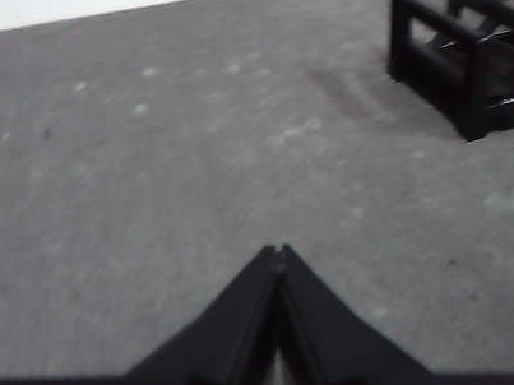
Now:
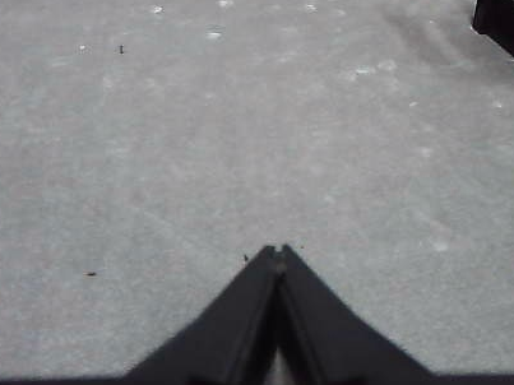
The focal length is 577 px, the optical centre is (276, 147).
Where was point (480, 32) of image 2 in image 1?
[396, 80]
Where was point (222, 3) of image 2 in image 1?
[147, 72]
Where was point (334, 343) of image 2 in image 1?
on the gripper
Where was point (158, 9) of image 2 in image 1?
[82, 85]
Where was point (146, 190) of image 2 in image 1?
[85, 289]
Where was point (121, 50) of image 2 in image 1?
[48, 135]
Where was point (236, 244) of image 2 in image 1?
hidden
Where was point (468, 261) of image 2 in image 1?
[406, 324]
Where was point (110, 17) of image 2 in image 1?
[33, 99]
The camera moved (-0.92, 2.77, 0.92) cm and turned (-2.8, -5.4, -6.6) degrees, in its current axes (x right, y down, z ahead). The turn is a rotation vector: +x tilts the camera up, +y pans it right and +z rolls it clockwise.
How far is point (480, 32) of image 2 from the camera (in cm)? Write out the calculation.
Same point in image 1: (396, 80)
Lens distortion: small
Without the rotation = (396, 80) rotated by (2.8, 5.4, 6.6) degrees = (464, 67)
Parallax in y = 67 - 32 = 35 px
Pixels from centre = 67 - 147 = -80 px
Depth = (focal length * move down - pixels from centre * move ahead) / parallax = (577 * 2.77 - (-80) * 0.92) / 35 = (1598.29 - (-73.6)) / 35 = 1671.89 / 35 = 47.8 cm
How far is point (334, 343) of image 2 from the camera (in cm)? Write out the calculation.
Same point in image 1: it moves with the camera, so can't triangulate
Depth by eye ~ 8.6 cm
